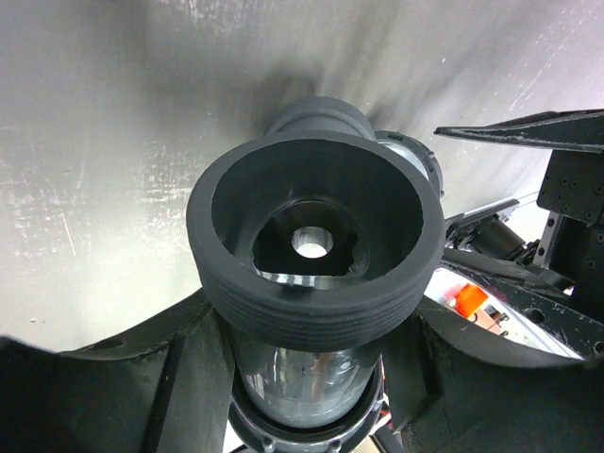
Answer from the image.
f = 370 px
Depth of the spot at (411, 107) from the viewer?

0.242m

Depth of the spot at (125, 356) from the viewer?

0.062m

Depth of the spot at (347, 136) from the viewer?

0.104m

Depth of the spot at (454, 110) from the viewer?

0.278m

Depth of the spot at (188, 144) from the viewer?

0.164m

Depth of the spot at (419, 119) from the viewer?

0.259m

